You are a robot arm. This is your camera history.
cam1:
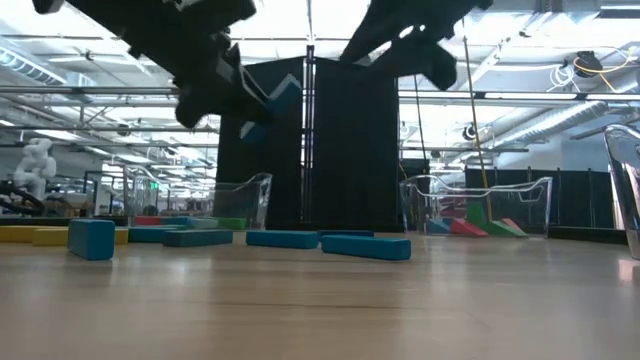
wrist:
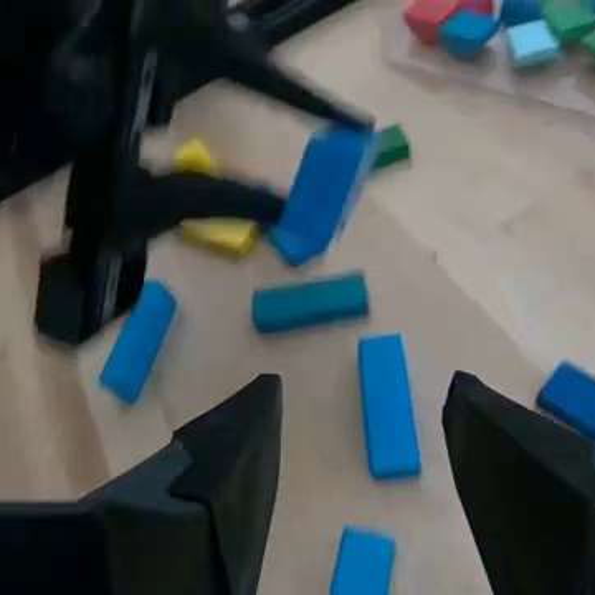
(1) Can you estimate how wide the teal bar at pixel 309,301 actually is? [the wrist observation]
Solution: About 2.8 centimetres across.
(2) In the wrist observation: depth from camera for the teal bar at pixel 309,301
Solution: About 32.8 centimetres.
